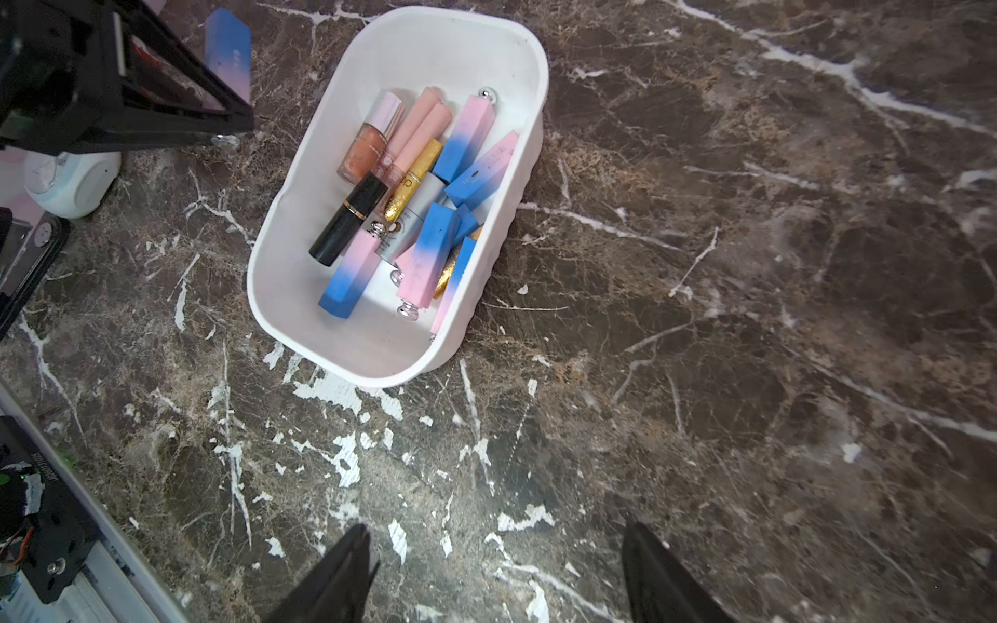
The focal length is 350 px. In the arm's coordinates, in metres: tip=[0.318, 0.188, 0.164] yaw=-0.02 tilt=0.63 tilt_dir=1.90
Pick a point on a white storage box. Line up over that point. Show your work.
White storage box: at (458, 53)
Spot straight below the gripper: (550, 419)
Gap right in the image ≈ -0.066 m
Gap up in the image ≈ 0.260 m
Image right, in the arm's axes = (cos(yaw), sin(yaw)) = (cos(-0.02), sin(-0.02)) = (1.000, -0.020)
Image up, in the arm's axes = (-sin(yaw), cos(yaw)) = (0.020, 1.000)
Move = gap right × image right + gap up × image up = -0.066 × (1.000, -0.020) + 0.260 × (0.020, 1.000) = (-0.061, 0.261) m
New position = tip + move = (0.318, 0.188) + (-0.061, 0.261) = (0.257, 0.449) m
Length of the move = √((-0.061)² + 0.261²) = 0.268 m
Lined up already (within 0.02 m)? 0.268 ≥ 0.02, so no
